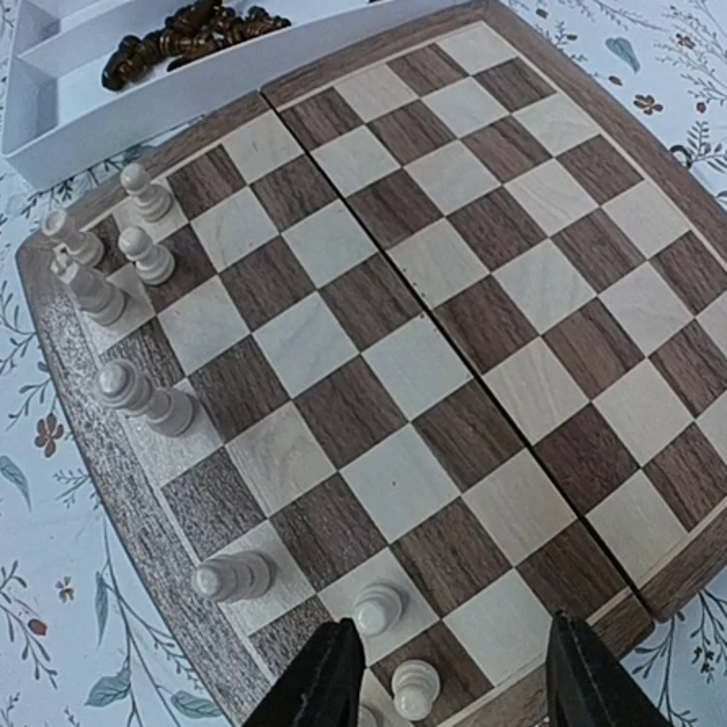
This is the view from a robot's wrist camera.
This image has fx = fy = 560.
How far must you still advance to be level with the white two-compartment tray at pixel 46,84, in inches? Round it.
~10 inches
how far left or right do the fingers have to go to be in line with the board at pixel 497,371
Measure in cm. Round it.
2 centimeters to the right
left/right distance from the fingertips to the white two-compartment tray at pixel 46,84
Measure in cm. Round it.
26 centimeters to the left
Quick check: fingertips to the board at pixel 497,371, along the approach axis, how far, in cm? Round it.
~12 centimeters
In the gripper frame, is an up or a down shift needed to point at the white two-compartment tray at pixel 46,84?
up
